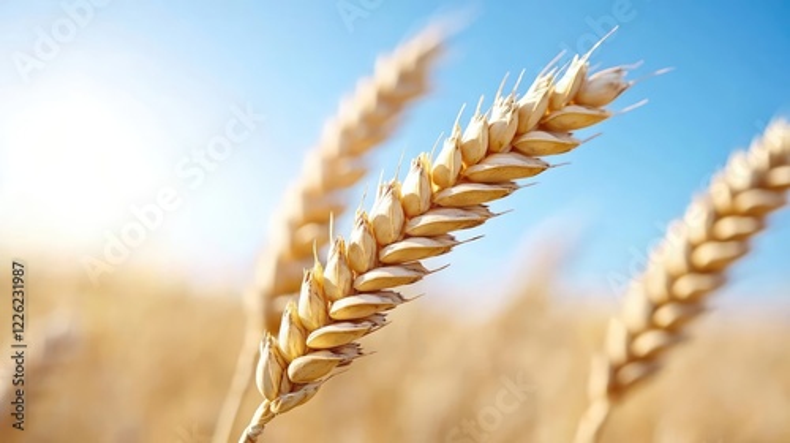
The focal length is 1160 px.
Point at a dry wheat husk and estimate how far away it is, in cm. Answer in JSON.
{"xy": [338, 168], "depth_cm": 28.7}
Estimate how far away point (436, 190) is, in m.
0.197
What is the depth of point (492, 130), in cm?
19.9
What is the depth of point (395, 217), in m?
0.195
